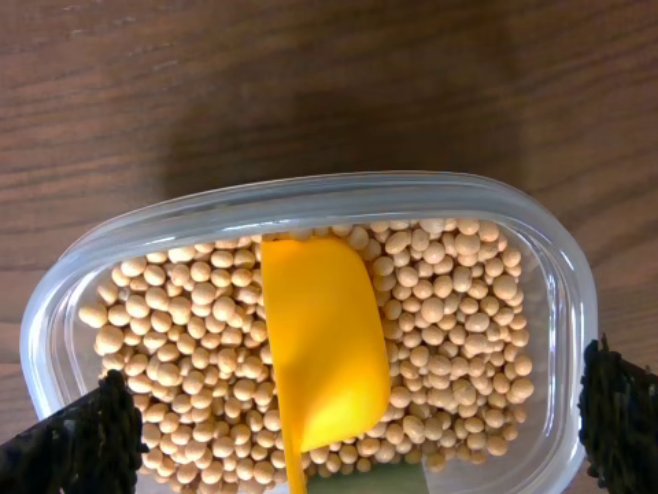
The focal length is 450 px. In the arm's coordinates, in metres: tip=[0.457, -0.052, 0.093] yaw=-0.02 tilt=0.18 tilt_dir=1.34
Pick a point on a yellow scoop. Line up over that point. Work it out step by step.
Yellow scoop: pixel (322, 313)
Spot straight below the gripper: (339, 338)
Error right in the image ≈ -0.005 m
Error up in the image ≈ 0.007 m
Image right, in the arm's axes = (cos(yaw), sin(yaw)) = (cos(-0.02), sin(-0.02)) = (1.000, -0.020)
Image up, in the arm's axes = (-sin(yaw), cos(yaw)) = (0.020, 1.000)
Move = error right · image right + error up · image up = -0.005 · (1.000, -0.020) + 0.007 · (0.020, 1.000) = (-0.005, 0.007) m
New position = tip + move = (0.457, -0.052) + (-0.005, 0.007) = (0.452, -0.045) m
Length of the move = √((-0.005)² + 0.007²) = 0.009 m
Lined up already (within 0.02 m)? 0.009 < 0.02, so yes
